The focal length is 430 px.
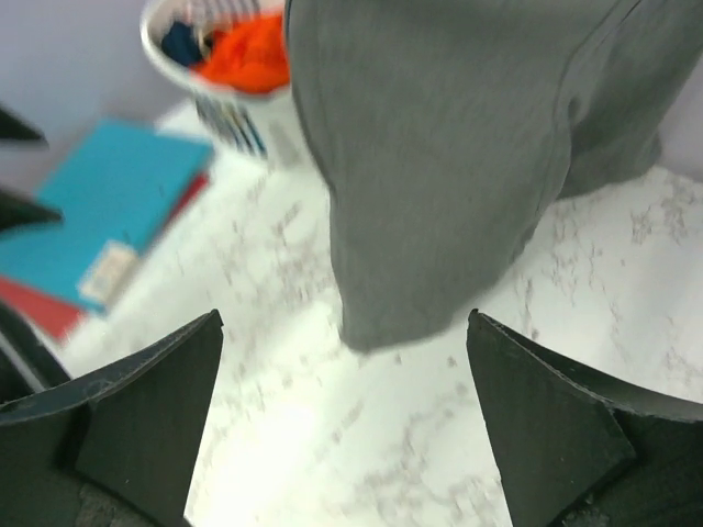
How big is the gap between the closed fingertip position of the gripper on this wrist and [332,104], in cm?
17.9

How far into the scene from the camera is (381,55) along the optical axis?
0.883 feet

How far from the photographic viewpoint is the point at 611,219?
55.3 cm

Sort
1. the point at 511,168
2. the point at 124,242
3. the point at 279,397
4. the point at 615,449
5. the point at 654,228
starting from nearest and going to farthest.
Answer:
1. the point at 615,449
2. the point at 511,168
3. the point at 279,397
4. the point at 654,228
5. the point at 124,242

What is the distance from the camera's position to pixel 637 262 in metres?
0.517

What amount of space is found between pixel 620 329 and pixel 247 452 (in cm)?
43.4

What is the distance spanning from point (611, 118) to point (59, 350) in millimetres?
739

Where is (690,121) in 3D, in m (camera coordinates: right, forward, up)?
(0.424, 0.529, 0.178)

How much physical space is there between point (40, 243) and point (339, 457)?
52.0cm

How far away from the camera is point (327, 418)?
46.7 cm

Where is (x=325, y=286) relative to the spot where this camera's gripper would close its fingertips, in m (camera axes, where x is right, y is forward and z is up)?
(-0.029, 0.402, -0.007)

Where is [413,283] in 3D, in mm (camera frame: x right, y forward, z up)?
(66, 443, -20)

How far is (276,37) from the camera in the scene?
0.498 m

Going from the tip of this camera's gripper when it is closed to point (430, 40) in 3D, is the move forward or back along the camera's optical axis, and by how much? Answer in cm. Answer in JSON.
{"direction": "forward", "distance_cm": 12.8}

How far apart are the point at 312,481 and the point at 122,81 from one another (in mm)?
720

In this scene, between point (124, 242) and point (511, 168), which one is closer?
point (511, 168)

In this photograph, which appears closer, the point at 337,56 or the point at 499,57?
the point at 337,56

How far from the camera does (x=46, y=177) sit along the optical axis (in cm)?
72.4

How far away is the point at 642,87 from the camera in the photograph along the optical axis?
46.2 cm

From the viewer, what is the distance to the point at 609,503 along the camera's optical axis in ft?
0.232

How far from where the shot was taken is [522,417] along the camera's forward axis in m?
0.103

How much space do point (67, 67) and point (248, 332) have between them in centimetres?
52.6

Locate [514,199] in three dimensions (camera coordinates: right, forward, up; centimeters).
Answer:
(16.8, 43.6, 6.7)

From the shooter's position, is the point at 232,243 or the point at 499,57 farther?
the point at 232,243

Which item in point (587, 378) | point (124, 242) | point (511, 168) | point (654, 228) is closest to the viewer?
point (587, 378)

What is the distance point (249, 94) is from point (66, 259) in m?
0.346

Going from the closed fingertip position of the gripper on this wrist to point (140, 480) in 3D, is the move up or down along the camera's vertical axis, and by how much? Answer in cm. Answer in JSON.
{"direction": "down", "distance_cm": 2.5}
